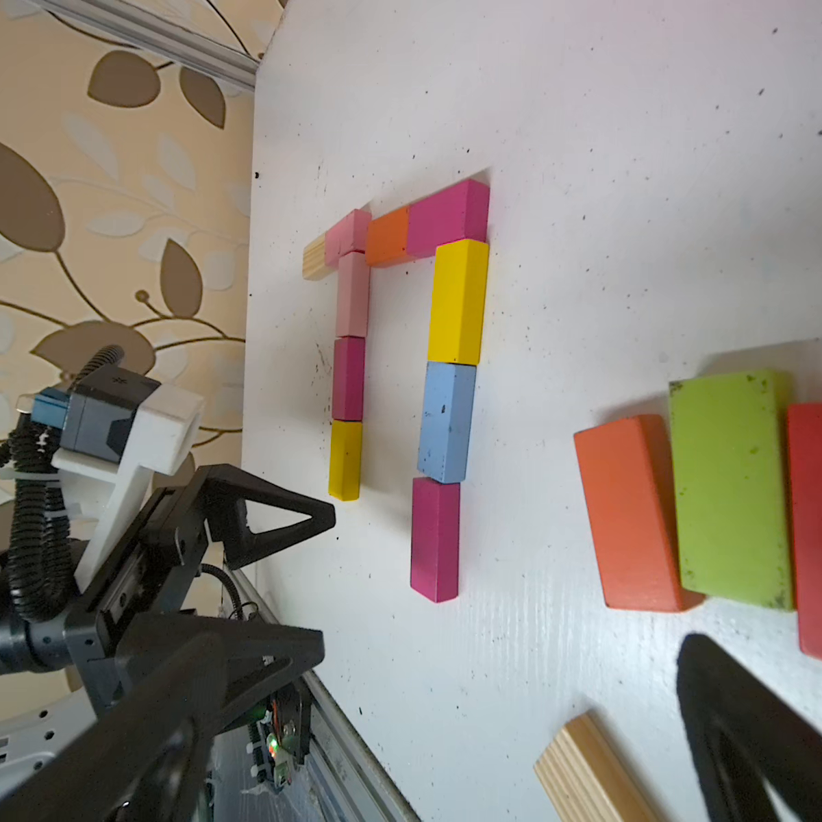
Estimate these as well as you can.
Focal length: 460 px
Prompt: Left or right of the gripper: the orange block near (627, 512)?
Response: Right.

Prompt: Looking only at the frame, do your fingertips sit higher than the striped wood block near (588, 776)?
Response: Yes.

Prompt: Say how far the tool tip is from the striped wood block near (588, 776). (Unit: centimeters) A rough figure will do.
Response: 12 cm.

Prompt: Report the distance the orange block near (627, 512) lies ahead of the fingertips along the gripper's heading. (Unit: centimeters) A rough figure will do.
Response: 6 cm.

